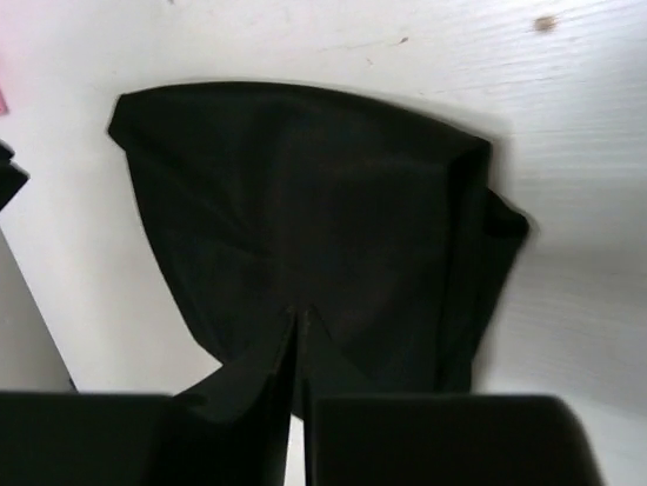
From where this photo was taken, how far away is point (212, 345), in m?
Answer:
0.354m.
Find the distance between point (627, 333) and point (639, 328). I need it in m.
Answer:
0.005m or so.
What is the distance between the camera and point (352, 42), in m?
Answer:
Its depth is about 0.201m.
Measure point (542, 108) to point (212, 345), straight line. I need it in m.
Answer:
Straight line: 0.280m.
